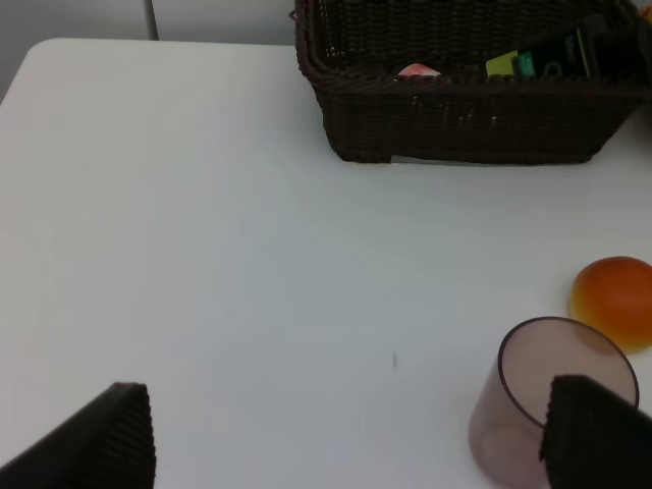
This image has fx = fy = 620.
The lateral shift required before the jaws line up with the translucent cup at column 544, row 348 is 11.3cm right.
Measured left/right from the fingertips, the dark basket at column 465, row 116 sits 10.5cm right.
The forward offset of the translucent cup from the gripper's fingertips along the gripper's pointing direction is 18.6cm.
